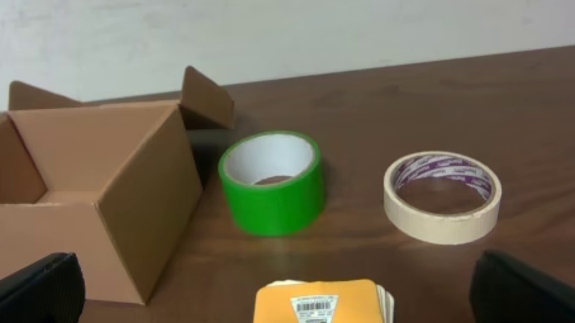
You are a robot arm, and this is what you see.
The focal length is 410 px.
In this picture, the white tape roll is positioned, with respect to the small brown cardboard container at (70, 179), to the right.
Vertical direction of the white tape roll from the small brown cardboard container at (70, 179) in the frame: down
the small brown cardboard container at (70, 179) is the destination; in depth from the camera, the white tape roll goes farther
